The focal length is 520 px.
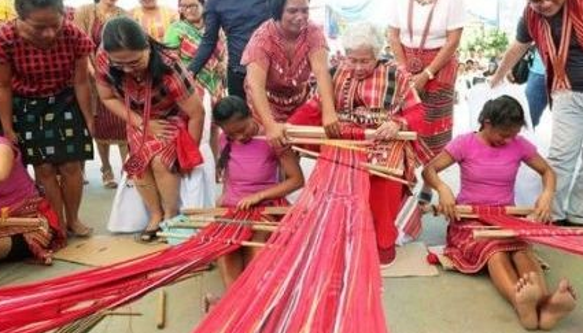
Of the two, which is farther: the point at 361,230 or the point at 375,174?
the point at 375,174

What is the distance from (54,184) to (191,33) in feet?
5.19

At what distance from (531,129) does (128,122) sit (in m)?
2.03

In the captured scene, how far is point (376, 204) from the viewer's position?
2069mm

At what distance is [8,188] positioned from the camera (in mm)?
2154

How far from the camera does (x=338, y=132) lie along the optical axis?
2.01 meters

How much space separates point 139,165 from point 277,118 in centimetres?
66

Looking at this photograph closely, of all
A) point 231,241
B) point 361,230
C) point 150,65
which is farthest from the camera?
point 150,65

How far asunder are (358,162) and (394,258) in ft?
2.02

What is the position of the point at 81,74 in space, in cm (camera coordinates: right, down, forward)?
(-95, -42, 249)

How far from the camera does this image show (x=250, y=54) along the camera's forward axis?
7.48 ft

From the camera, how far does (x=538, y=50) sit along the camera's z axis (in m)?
2.35

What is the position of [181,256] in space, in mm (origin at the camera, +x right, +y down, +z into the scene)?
(-260, 218, 1286)

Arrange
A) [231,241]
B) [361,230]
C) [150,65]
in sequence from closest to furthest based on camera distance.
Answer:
1. [361,230]
2. [231,241]
3. [150,65]

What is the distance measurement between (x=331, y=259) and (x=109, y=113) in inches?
101

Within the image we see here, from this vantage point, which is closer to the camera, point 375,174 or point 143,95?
point 375,174

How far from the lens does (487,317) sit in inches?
66.8

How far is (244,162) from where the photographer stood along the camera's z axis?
2.18 m

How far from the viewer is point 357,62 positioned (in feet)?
6.62

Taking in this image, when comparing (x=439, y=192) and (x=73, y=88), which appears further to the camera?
(x=73, y=88)

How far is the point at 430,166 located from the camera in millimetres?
2175

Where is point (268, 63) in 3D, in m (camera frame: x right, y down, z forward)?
(-0.10, -0.45, 2.30)

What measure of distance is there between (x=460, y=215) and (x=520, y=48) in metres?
1.06
